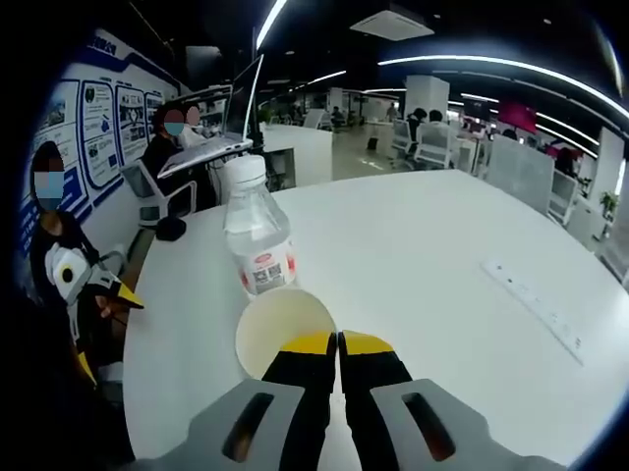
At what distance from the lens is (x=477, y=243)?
13.95 inches

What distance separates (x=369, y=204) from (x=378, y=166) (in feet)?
10.699

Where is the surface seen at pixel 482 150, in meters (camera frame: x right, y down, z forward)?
(2.464, -1.485, 2.644)

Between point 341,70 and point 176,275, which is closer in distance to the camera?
point 176,275

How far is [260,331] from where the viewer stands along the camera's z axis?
0.133m

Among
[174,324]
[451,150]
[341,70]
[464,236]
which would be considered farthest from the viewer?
[341,70]

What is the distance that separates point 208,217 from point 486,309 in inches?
22.78

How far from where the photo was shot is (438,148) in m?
2.318

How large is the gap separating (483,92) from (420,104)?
1660mm

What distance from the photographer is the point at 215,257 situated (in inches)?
12.45

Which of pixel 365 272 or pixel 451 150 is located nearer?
pixel 365 272

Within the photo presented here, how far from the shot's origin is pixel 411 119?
269.0 centimetres

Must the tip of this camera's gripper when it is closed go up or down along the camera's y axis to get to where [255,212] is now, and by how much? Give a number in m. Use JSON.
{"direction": "up", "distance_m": 0.075}

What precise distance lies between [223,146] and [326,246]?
391 mm

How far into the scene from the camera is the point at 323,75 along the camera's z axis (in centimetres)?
413.7

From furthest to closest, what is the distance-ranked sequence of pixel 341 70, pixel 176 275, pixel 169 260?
pixel 341 70
pixel 169 260
pixel 176 275

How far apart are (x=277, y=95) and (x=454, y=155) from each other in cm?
436.6

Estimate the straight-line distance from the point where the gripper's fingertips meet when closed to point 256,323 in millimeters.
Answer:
71

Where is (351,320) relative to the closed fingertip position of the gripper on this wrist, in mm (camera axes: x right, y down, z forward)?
(7, 41, 103)

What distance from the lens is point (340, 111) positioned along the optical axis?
4.667 metres

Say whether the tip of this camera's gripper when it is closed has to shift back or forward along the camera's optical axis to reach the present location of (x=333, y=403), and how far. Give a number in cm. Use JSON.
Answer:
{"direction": "forward", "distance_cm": 2.1}

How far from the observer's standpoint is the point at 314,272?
0.975ft

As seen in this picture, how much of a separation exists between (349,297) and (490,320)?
0.204 metres

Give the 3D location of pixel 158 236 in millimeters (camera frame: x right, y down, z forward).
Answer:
(-406, -4, 350)

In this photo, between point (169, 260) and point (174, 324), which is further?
point (169, 260)

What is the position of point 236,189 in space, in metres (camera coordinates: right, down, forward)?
(-0.074, -0.037, 0.141)

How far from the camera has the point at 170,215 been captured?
1.072 m
